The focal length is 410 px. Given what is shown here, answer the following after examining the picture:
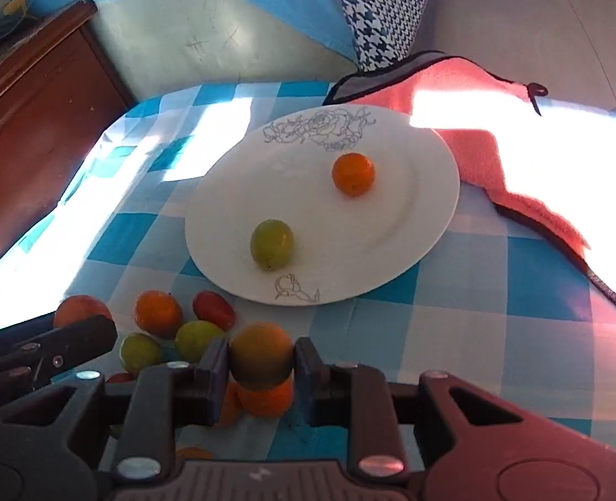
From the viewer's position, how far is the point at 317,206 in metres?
0.296

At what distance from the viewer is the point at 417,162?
0.291m

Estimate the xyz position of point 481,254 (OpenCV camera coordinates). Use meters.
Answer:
(0.110, 0.002, 0.244)

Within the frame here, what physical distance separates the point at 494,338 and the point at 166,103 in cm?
45.4

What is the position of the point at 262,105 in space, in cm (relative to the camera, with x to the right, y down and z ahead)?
(-4.6, -15.4, 41.6)

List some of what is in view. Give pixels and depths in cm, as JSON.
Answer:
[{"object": "red-pink cloth", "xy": [485, 137], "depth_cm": 27.1}, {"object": "plate", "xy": [407, 222], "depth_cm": 25.9}, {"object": "orange-green fruit", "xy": [261, 361], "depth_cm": 13.0}]

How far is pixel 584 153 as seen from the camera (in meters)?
0.264

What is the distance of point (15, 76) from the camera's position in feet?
1.079

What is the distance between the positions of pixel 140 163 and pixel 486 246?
0.357 meters

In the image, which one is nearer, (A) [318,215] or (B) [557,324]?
(B) [557,324]

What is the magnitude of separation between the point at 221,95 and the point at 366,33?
0.196 meters

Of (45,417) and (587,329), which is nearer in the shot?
(45,417)

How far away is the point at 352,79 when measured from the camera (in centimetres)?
39.4

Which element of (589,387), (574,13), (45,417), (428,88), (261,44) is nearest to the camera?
(45,417)

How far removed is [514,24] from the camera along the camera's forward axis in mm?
1028

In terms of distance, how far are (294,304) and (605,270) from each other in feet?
0.637

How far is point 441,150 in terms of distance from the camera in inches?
11.25

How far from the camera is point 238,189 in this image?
0.326 m
